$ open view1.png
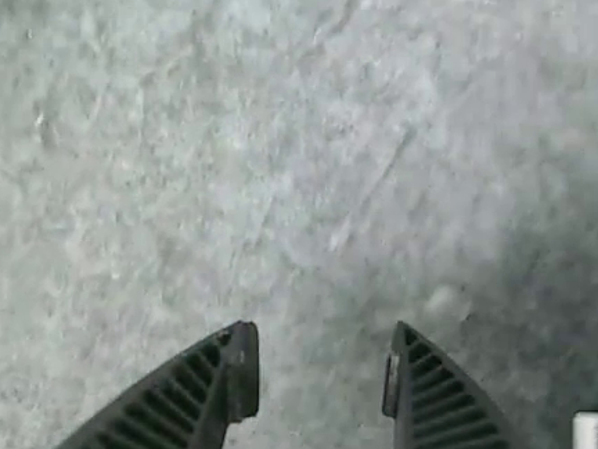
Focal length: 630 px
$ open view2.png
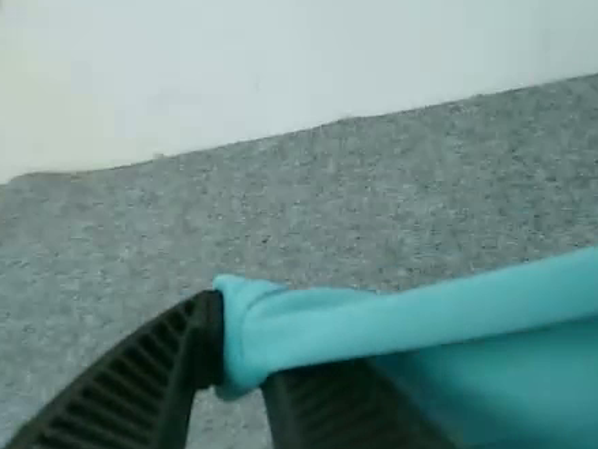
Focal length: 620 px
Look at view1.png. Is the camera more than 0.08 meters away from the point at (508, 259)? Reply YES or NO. YES
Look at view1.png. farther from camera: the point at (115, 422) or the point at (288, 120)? point at (288, 120)
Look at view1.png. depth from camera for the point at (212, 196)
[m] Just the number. 0.184
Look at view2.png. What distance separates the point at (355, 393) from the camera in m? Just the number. 0.106
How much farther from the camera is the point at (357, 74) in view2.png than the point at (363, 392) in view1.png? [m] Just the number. 0.299
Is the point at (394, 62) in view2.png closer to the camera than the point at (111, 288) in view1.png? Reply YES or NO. NO
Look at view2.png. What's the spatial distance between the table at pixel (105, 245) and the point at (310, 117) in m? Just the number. 0.194
